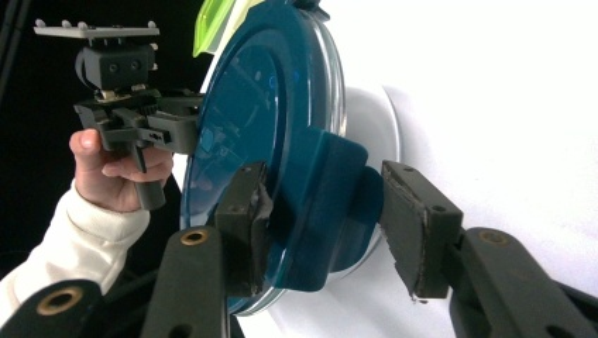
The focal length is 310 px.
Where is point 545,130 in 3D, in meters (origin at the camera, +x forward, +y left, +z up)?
(0.110, -0.089, 0.014)

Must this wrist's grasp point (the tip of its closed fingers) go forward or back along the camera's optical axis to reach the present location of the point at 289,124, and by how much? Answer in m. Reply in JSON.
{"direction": "back", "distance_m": 0.022}

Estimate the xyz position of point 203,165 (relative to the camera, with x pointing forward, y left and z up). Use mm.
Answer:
(187, 58, 2)

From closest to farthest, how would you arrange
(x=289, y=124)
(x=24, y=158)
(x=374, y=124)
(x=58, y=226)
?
(x=289, y=124) → (x=374, y=124) → (x=58, y=226) → (x=24, y=158)

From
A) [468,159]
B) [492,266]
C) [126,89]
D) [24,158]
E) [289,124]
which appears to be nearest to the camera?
[492,266]

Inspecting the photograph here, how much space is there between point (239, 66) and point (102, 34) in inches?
5.25

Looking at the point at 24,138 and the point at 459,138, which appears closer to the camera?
the point at 459,138

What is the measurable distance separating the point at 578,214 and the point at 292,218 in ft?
0.303

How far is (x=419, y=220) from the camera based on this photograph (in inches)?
2.75

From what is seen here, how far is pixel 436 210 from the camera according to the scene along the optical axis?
69 mm

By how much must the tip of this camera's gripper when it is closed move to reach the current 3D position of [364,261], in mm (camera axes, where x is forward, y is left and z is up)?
(47, -26, -42)

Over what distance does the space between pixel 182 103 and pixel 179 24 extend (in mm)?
899

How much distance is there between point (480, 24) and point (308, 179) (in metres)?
0.124

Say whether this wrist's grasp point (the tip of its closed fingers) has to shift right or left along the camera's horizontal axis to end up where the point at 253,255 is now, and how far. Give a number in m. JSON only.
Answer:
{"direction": "left", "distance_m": 0.019}

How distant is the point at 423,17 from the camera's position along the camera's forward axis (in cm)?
16.9

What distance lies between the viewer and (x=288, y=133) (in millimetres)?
90

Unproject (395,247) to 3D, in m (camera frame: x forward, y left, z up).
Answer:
(0.085, -0.027, -0.022)

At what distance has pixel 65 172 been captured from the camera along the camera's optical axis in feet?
3.410

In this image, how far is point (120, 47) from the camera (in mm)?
242

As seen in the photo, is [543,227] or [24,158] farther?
[24,158]

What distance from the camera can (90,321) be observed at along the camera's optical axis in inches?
1.89

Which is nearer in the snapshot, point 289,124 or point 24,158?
point 289,124

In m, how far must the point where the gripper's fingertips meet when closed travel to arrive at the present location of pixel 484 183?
0.066

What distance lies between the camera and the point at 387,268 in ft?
0.485

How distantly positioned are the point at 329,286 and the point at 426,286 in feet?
0.365

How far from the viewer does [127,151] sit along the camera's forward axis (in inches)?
10.53
